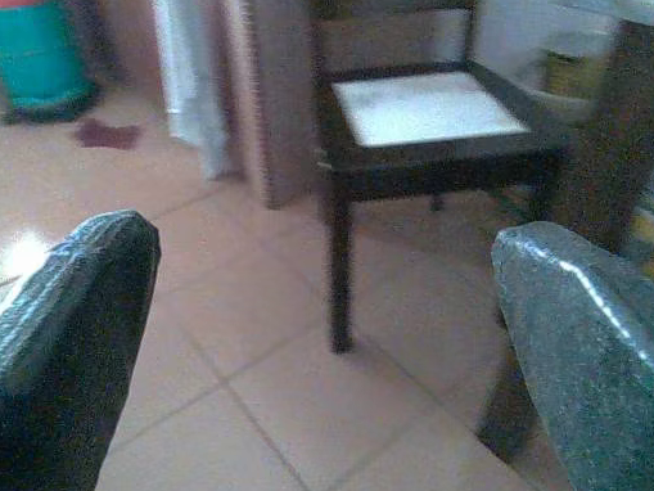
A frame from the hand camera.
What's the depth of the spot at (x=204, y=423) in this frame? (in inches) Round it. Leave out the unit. 35
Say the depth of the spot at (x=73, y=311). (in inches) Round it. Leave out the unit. 3
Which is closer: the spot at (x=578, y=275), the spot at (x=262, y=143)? spot at (x=578, y=275)
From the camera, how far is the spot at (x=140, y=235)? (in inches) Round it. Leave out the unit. 4
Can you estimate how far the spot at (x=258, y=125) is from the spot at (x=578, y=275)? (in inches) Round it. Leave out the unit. 46
